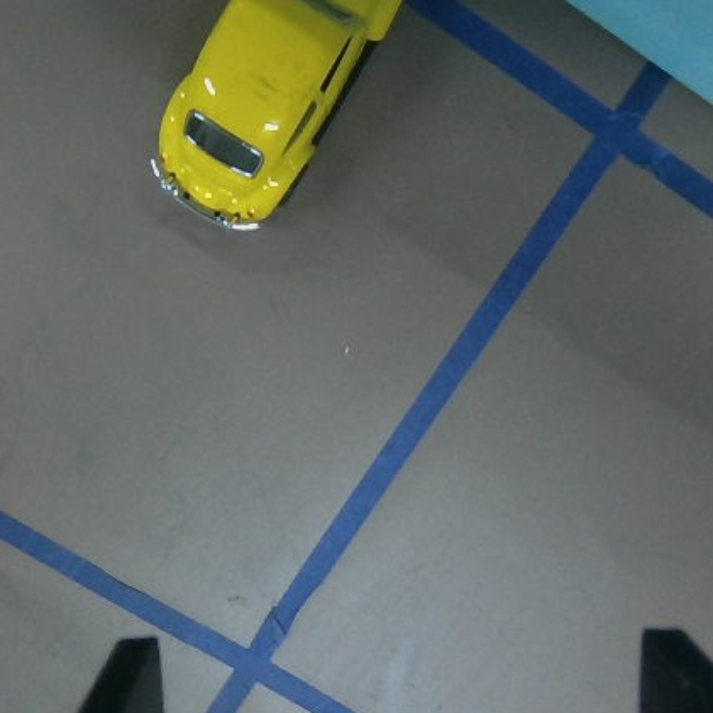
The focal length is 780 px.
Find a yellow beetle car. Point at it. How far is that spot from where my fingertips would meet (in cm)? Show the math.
Where the fingertips would meet: at (397, 654), depth ≈ 16.0 cm
Yellow beetle car: at (290, 43), depth ≈ 22.9 cm
Forward = object depth - fingertip depth = 22.9 - 16.0 = 6.9 cm
Right of the fingertips ≈ -2.6 cm
Down from the fingertips ≈ -15.3 cm
Total distance = √(forward² + right² + down²) = √(6.9² + (-2.6)² + (-15.3)²) = 17.0 cm
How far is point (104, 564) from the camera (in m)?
0.301
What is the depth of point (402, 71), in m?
0.268
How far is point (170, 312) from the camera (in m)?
0.282
